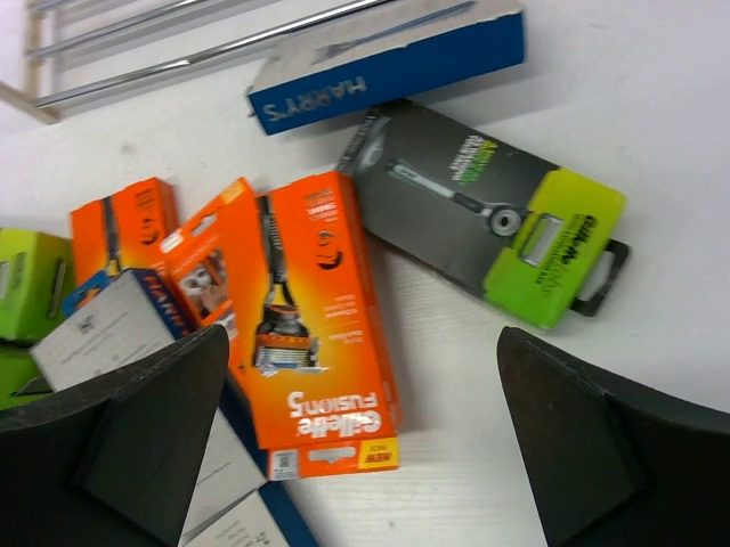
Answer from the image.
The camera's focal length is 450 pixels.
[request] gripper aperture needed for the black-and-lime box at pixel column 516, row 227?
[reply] 97 mm.
